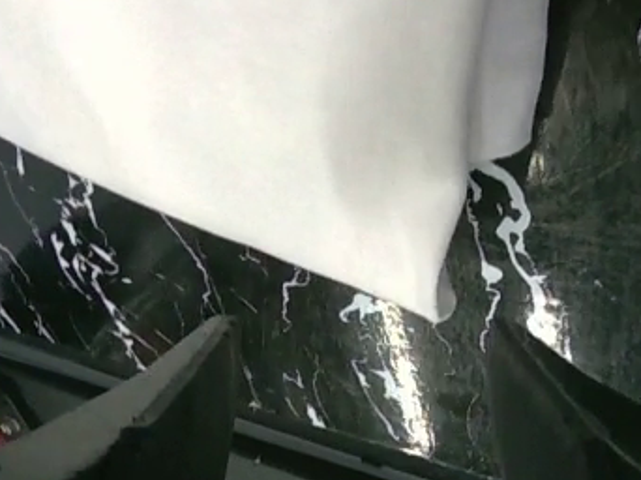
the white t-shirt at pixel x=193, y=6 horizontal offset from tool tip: left by 0.042 m
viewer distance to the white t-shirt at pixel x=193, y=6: 0.183 m
